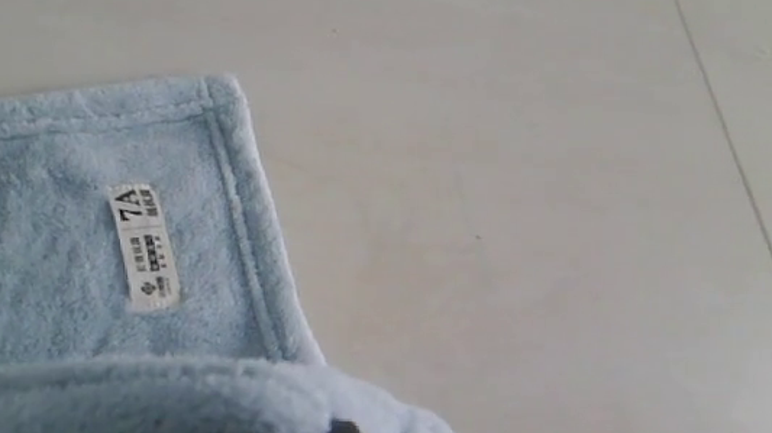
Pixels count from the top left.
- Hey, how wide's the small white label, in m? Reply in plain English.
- The physical width of the small white label comes out to 0.020 metres.
